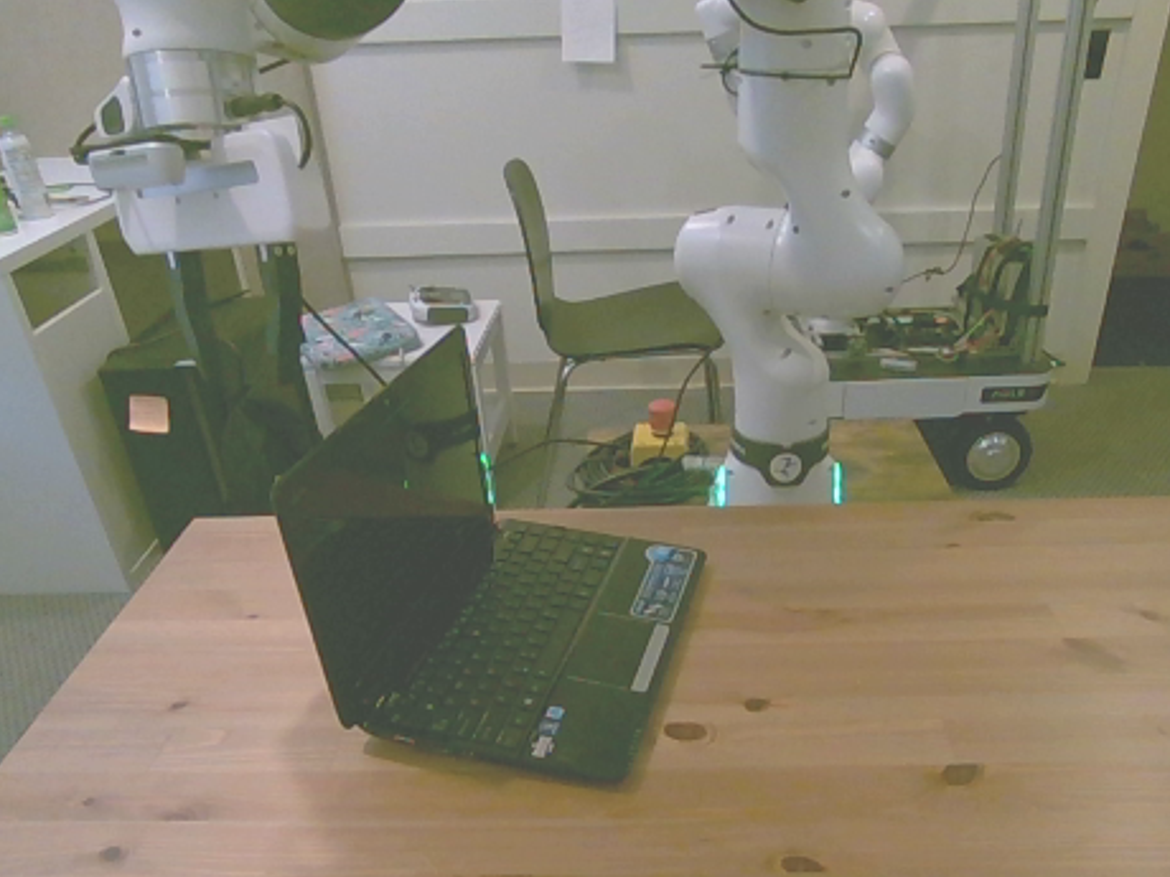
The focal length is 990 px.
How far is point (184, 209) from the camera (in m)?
0.733
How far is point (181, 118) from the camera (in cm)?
68.0
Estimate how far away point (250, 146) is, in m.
0.676
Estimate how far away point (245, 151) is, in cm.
68.1
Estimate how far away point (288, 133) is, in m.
0.673
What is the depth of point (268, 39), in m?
0.712
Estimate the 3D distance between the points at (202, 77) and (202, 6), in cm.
4.5
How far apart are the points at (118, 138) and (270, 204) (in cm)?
15.6
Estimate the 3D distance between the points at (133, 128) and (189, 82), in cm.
6.5
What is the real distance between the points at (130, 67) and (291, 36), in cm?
10.9
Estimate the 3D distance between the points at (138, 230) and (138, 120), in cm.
9.6
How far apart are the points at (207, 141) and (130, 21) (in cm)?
8.4
